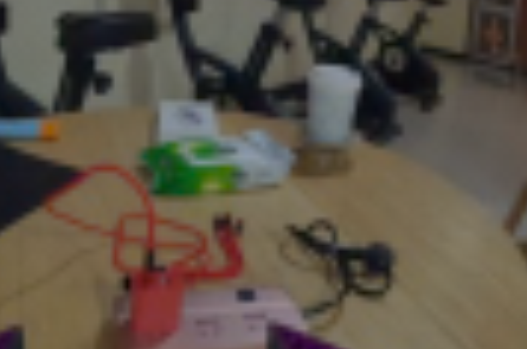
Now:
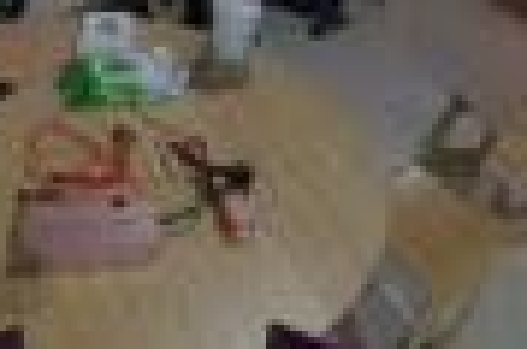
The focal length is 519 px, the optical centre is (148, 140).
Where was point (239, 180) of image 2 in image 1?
[379, 263]
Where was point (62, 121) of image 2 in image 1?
[152, 208]
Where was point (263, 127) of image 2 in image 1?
[381, 210]
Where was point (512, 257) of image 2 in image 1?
out of view
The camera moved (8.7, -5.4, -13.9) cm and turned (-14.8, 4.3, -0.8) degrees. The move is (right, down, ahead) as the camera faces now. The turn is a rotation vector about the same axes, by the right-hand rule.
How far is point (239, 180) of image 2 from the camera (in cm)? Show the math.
Same point in image 1: (379, 263)
Lens distortion: too large to triangulate
Estimated depth: about 67.4 cm
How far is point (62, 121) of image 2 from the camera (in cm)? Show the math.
Same point in image 1: (152, 208)
Lens distortion: small
With the camera's turn undone = (152, 208) rotated by (14.8, -4.3, 0.8) degrees = (113, 73)
Parallax in x = 113 - 62 = 51 px
Pixels from centre = 113 - 148 = -35 px
Depth = (focal length * move right - pixels from centre * move ahead) / parallax = (519 * 8.7 - (-35) * (-13.9)) / 51 = (4515.3 - 486.5) / 51 = 4028.8 / 51 = 79.0 cm
